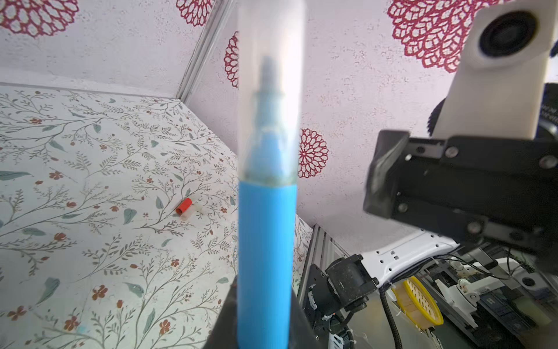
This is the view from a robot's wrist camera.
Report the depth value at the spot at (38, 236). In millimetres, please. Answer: It's about 260 millimetres away.
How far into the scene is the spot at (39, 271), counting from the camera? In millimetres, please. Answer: Somewhere near 238 millimetres.
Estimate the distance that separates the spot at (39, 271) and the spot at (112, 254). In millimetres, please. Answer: 74 millimetres or so.
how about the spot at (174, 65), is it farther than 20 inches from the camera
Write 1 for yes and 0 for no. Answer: 1
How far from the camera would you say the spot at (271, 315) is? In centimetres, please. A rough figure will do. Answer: The camera is 6 centimetres from the spot at (271, 315).
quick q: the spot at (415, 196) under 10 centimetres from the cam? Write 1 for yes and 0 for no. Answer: 0
